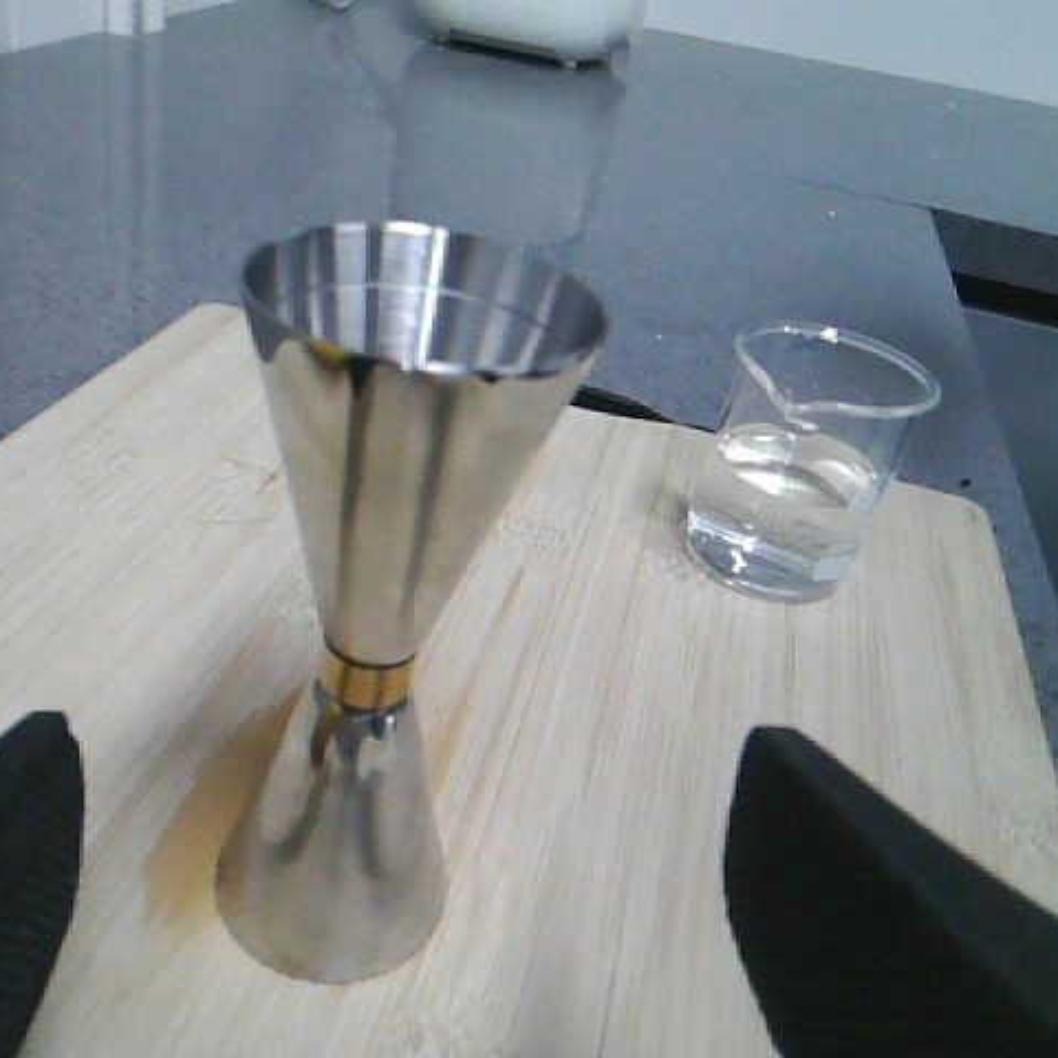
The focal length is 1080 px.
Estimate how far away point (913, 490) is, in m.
0.354
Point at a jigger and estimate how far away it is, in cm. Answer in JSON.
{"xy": [461, 380], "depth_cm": 11.8}
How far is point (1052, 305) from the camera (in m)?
0.750
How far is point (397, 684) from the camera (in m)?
0.163
